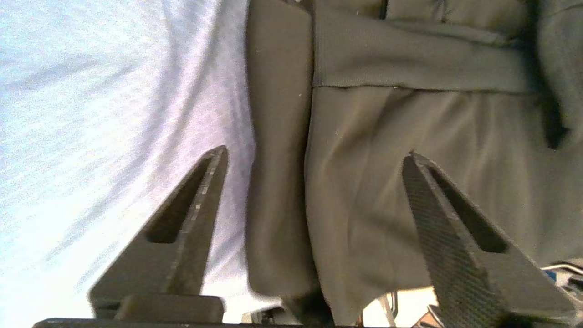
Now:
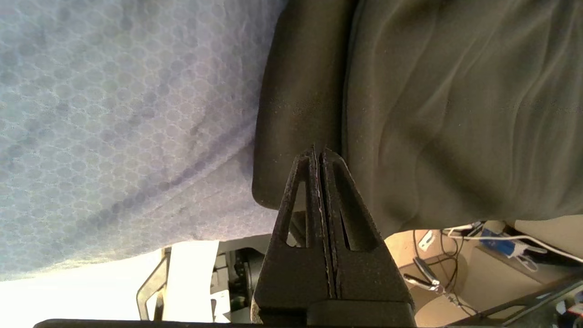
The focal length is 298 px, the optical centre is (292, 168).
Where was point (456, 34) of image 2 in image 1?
[389, 149]
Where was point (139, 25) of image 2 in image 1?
[160, 185]
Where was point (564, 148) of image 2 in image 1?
[522, 207]
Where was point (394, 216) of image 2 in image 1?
[374, 285]
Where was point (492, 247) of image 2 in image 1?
hidden
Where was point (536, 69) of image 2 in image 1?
[472, 154]
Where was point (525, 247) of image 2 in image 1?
[569, 276]
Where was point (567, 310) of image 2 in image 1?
out of view
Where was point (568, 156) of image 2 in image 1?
[528, 213]
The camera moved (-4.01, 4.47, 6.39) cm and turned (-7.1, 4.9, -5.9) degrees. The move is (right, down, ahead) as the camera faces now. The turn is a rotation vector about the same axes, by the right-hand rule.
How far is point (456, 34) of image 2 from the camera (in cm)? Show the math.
Match in image 1: (389, 149)
Lens distortion: small
Corrected for the turn = (389, 149) rotated by (7.1, -4.9, 5.9) degrees = (366, 121)
Shift in x = 366 - 456 = -90 px
Pixels from centre = 366 - 292 = 74 px
Depth = (focal length · move right - pixels from centre · move ahead) / shift = (298 · (-4.01) - 74 · 6.39) / (-90) = (-1194.98 - 472.86) / (-90) = -1667.84 / (-90) = 18.5 cm
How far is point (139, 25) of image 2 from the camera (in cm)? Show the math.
Match in image 1: (160, 185)
Lens distortion: small
Corrected for the turn = (160, 185) rotated by (7.1, -4.9, 5.9) degrees = (129, 132)
Shift in y = 132 - 25 = 107 px
Pixels from centre = 132 - 168 = -36 px
Depth = (focal length · move down - pixels from centre · move ahead) / shift = (298 · 4.47 - (-36) · 6.39) / 107 = (1332.06 - (-230.04)) / 107 = 1562.1 / 107 = 14.6 cm
